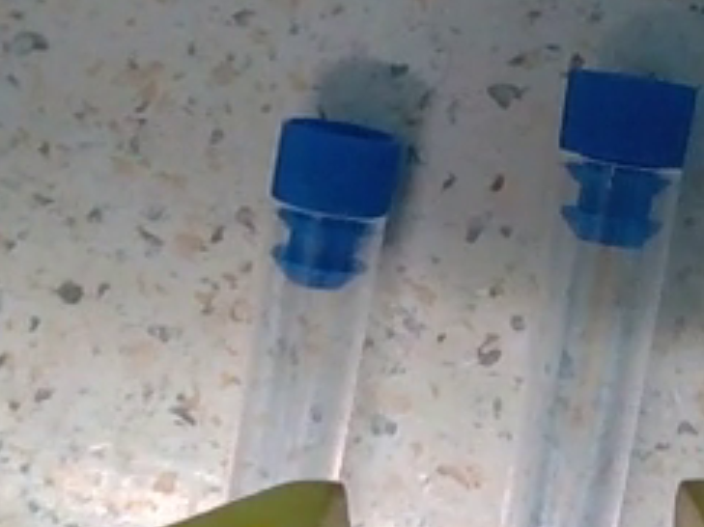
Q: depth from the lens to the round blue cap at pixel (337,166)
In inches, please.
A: 5.5 inches.
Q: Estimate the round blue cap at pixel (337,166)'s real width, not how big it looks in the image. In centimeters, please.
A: The round blue cap at pixel (337,166): about 1.6 centimeters.
